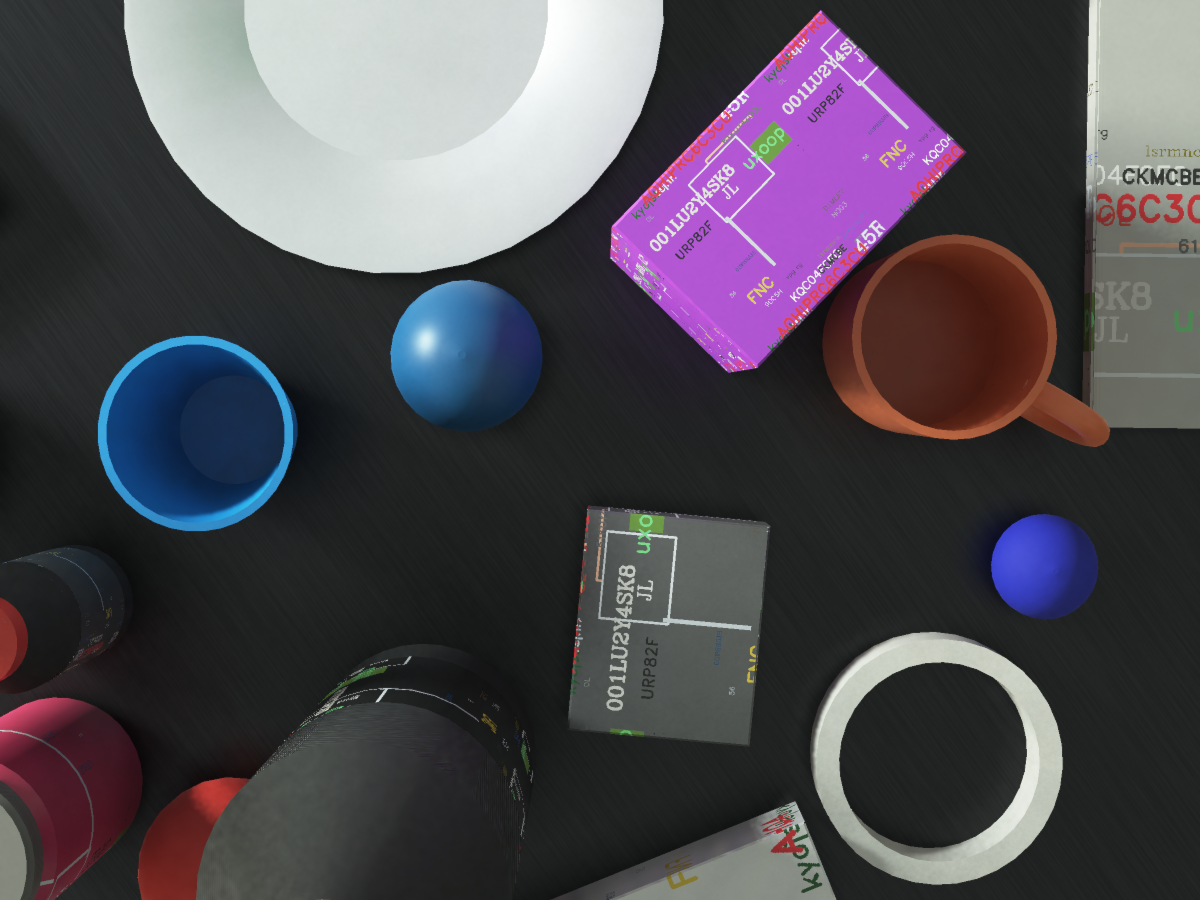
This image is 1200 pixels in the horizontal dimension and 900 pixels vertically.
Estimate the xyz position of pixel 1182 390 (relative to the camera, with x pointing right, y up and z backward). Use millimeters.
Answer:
(222, 23, -806)

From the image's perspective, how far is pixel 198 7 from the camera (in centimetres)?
80.7

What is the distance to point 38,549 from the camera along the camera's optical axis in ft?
2.699

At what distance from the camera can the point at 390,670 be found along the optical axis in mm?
747

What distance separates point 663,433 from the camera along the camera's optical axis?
82.1 cm

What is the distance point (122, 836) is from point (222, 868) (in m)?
0.265

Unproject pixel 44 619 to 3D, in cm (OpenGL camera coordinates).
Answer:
(-18.8, -5.7, -71.4)

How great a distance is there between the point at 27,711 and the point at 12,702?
45 millimetres

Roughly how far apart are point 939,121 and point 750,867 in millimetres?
294

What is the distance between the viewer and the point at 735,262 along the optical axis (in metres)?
0.663

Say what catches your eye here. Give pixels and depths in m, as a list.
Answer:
- box [668, 626]: 0.795 m

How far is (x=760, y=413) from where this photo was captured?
82.1cm

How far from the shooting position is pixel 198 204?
0.819 metres

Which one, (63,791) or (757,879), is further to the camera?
(757,879)

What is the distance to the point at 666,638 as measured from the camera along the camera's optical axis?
2.608 feet

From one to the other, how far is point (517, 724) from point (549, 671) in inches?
2.16
